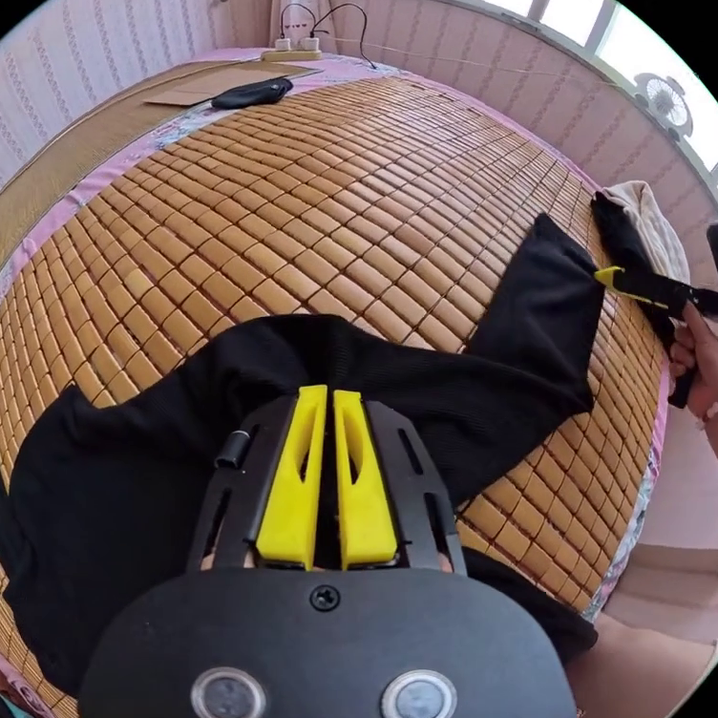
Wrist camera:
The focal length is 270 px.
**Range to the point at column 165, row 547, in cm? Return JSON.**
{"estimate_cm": 12.6}

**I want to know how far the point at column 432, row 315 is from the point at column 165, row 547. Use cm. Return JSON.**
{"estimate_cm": 28.3}

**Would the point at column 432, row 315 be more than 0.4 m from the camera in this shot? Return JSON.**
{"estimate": false}

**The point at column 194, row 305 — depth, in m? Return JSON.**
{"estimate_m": 0.206}

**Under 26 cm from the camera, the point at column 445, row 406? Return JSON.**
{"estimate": true}

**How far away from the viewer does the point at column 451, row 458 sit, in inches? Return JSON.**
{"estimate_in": 7.1}

